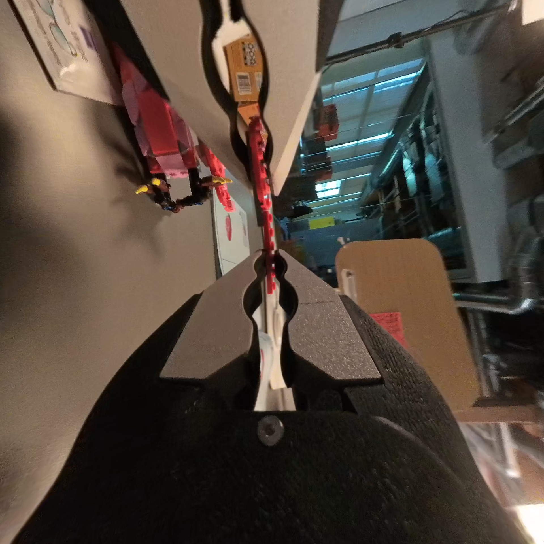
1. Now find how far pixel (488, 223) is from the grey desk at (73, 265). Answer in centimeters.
Approx. 337.2 cm.
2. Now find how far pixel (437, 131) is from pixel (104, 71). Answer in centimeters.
Approx. 434.7 cm.
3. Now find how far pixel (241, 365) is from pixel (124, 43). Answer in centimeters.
Approx. 11.9 cm.
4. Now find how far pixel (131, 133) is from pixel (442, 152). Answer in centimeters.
Approx. 417.6 cm.
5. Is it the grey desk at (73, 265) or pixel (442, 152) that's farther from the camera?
Pixel (442, 152).
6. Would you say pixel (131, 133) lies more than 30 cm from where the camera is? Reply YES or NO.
NO.
